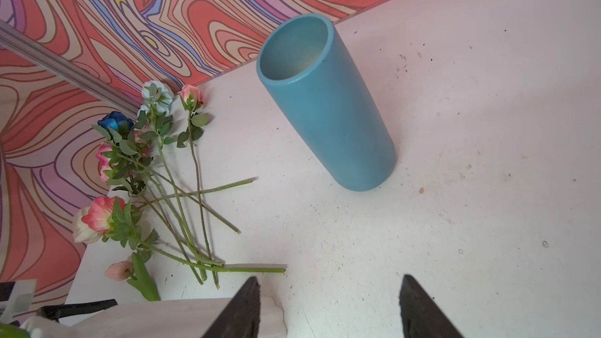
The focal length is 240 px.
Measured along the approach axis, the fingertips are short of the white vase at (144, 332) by 43mm.
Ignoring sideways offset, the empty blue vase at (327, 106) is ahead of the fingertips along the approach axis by 134mm.
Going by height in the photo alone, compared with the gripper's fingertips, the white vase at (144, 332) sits lower.
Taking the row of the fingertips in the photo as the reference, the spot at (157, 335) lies below it.
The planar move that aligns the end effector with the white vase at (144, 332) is 141mm to the left and 109mm down.
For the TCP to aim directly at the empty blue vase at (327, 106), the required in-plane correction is 2mm to the left and 31mm up.
